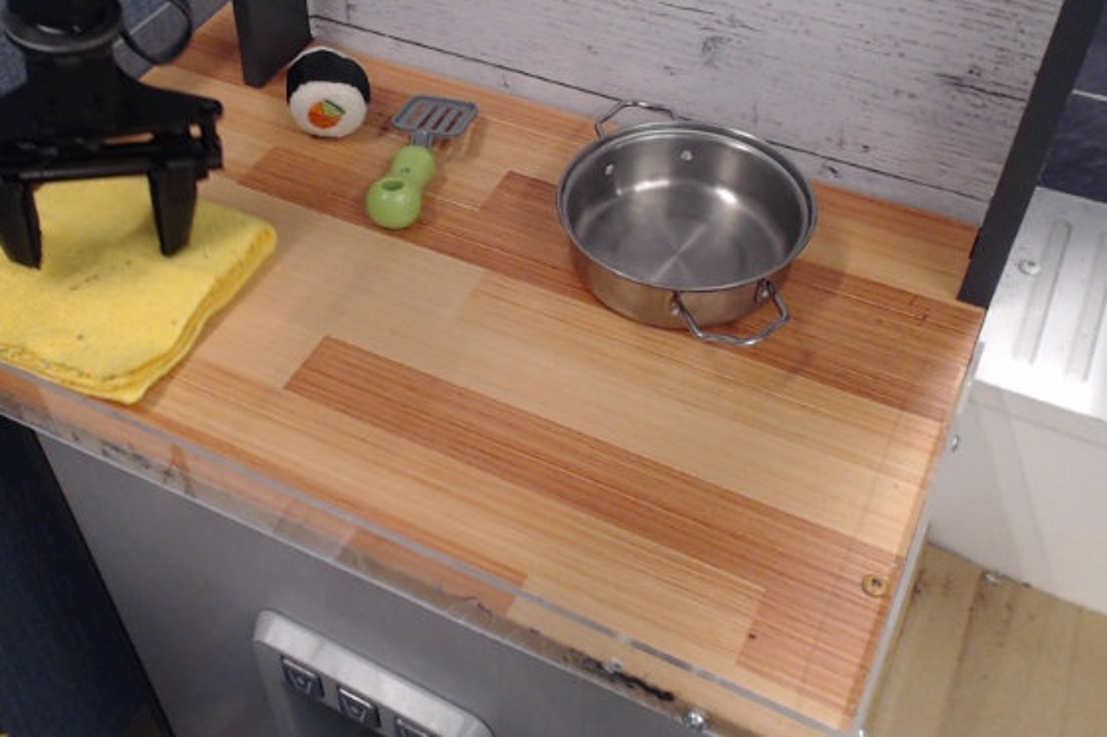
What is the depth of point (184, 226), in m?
0.48
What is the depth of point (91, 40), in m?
0.41
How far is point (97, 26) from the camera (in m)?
0.41
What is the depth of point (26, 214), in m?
0.47
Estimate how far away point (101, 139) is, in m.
0.44
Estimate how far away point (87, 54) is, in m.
0.41
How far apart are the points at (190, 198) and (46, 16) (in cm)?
9.4
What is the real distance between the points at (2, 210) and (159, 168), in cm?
5.9
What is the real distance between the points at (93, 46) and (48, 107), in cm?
3.6
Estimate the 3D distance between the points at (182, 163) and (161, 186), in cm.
1.4
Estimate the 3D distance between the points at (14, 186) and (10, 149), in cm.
2.0
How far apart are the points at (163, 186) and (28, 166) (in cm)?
4.9
